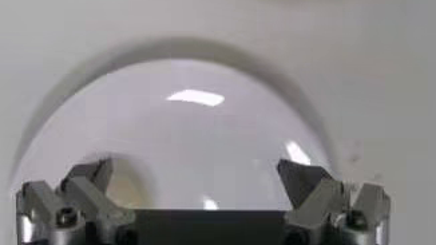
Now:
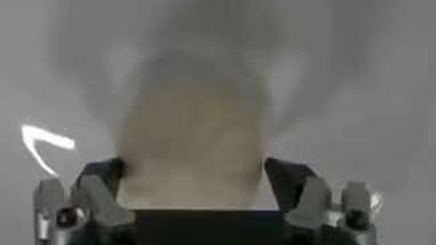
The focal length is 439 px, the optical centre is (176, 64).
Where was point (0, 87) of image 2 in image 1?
out of view
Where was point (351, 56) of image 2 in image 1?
hidden
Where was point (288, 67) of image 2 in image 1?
out of view
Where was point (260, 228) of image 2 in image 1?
on the gripper
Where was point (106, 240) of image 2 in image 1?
on the gripper
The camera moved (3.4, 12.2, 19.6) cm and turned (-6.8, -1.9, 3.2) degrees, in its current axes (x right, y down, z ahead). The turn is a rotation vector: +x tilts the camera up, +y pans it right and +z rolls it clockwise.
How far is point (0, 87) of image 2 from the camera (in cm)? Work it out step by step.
In image 1: out of view, so can't triangulate
Estimated depth ≈ 23.9 cm
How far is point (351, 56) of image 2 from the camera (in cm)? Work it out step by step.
In image 1: hidden, so can't triangulate
Estimated depth ≈ 25.2 cm
